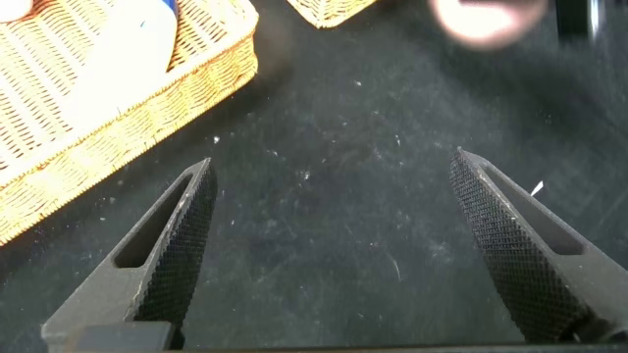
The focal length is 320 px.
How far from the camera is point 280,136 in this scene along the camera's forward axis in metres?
0.308

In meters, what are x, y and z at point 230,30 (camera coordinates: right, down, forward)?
(-0.079, -0.147, 0.320)

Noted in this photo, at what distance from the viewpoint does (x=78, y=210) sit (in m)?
0.266

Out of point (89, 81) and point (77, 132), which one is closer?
point (77, 132)

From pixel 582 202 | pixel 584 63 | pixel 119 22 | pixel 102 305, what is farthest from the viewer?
pixel 584 63

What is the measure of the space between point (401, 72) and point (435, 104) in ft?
0.168

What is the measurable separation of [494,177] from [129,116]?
24.6 cm

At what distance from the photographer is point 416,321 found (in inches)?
10.39

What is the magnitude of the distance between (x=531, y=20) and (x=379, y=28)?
0.668ft

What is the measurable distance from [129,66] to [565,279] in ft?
1.079

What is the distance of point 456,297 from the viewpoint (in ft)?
0.898

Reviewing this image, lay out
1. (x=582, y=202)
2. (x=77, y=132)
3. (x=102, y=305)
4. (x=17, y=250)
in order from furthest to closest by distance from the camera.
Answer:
(x=582, y=202), (x=17, y=250), (x=77, y=132), (x=102, y=305)

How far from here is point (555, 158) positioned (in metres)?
0.332

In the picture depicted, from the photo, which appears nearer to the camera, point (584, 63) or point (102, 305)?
point (102, 305)

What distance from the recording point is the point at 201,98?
0.292 meters

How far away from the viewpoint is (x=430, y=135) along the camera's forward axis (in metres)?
0.326

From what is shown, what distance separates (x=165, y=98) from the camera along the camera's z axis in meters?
0.256

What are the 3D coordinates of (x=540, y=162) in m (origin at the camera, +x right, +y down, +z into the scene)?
(0.243, -0.014, 0.329)

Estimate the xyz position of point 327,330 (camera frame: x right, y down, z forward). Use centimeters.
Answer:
(1.6, 12.6, 25.5)

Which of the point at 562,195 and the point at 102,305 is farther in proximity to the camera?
the point at 562,195

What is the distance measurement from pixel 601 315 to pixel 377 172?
0.803 ft

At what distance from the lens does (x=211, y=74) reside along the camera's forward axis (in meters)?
0.276

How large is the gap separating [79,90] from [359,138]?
0.252 m
